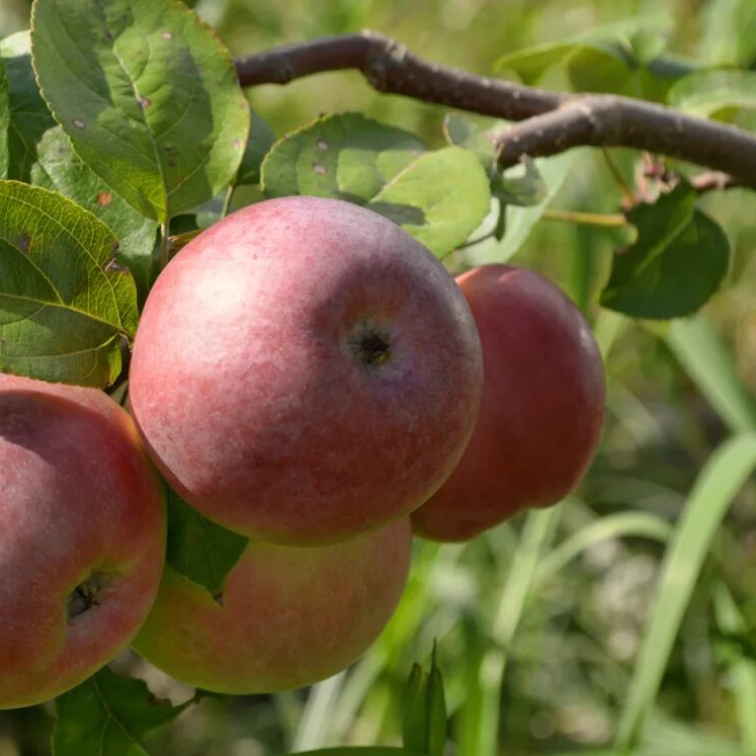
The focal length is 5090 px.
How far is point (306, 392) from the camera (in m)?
1.01
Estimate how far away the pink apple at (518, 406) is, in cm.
110.1
